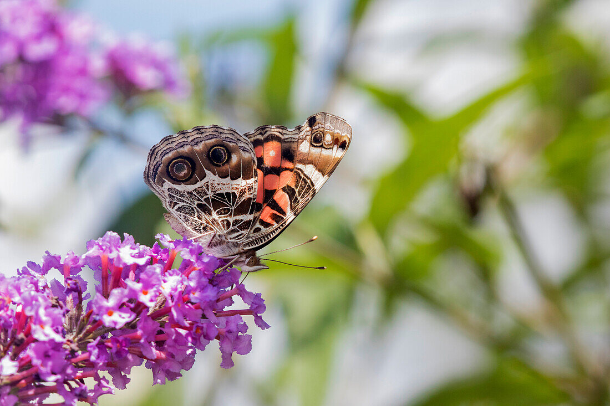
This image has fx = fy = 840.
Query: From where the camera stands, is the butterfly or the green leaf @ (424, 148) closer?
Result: The butterfly
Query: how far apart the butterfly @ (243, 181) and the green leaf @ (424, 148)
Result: 57 mm
